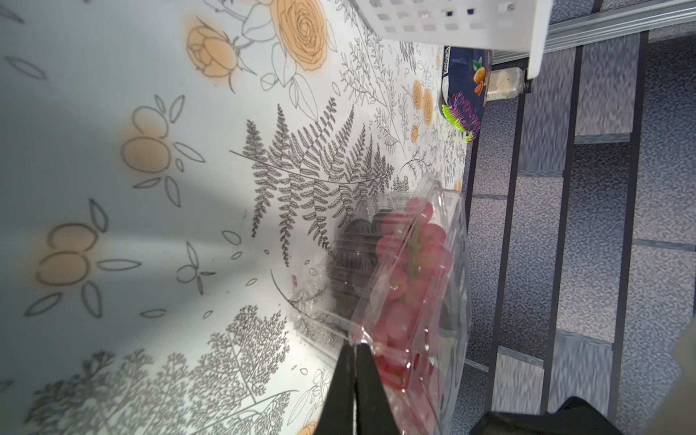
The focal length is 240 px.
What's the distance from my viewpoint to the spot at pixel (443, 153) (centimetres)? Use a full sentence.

In camera coordinates, the spot at pixel (443, 153) has a depth of 38.5 centimetres.

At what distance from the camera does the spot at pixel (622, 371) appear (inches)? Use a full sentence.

Along the camera's viewing axis, the spot at pixel (622, 371) is 16.6 inches out.

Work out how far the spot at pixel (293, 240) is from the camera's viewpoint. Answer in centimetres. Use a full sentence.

The spot at pixel (293, 240) is at a depth of 13.8 centimetres.

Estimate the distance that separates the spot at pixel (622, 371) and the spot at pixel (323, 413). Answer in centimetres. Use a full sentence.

The spot at pixel (622, 371) and the spot at pixel (323, 413) sit about 62.9 centimetres from each other.

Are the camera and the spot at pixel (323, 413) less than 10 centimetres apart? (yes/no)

yes

